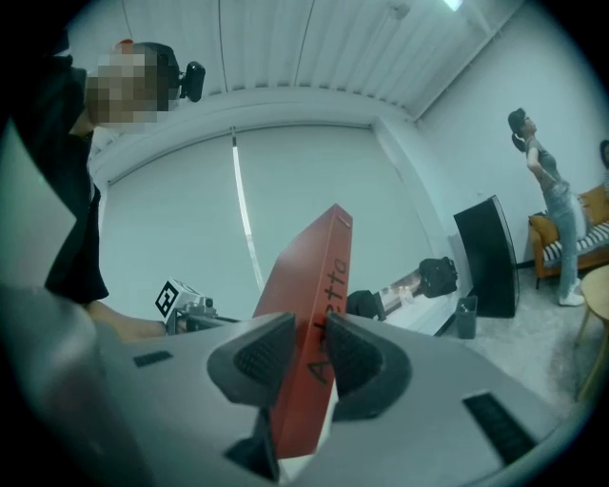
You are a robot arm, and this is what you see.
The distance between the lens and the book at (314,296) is 113 millimeters.
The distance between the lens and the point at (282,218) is 1087 millimeters.
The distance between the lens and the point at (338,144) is 1481 millimeters.
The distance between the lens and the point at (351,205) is 1249 millimeters.
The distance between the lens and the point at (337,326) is 88 millimeters.
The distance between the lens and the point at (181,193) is 969 millimeters.
